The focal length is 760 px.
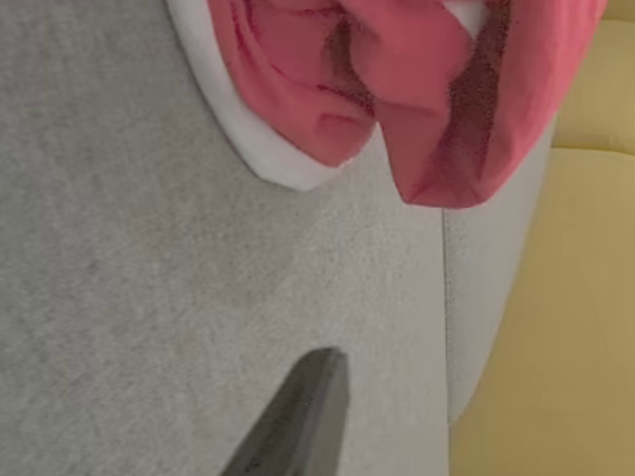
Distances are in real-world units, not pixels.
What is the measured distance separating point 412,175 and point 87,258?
0.09 metres

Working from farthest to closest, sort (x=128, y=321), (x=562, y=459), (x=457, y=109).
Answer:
(x=562, y=459), (x=457, y=109), (x=128, y=321)

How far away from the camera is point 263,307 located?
0.22 meters

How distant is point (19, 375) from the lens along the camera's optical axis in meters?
0.15

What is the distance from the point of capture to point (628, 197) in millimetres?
1427

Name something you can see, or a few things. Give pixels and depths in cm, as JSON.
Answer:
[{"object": "yellow sofa", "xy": [587, 438], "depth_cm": 86.3}]

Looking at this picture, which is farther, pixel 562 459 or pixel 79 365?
pixel 562 459

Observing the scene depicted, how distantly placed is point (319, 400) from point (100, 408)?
3.38 inches

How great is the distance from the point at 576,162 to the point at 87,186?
61.05 inches

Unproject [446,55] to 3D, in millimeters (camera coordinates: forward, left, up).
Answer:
(177, -30, 42)

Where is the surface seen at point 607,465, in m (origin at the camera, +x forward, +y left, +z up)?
(0.819, -0.332, -0.265)

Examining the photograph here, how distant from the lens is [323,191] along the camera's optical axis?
0.830ft

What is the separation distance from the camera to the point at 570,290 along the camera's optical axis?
114.7 centimetres

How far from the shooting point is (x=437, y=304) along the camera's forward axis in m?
0.45

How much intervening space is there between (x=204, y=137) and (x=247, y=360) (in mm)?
63

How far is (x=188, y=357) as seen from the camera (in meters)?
0.19

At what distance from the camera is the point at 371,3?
16.4 cm

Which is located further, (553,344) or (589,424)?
(553,344)
